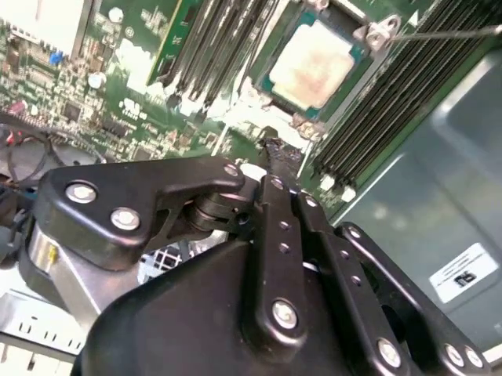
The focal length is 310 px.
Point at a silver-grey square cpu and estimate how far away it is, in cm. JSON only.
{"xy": [314, 66], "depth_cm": 19.6}
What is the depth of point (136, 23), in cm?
19.3
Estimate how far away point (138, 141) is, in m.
0.238
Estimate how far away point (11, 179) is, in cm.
24.8
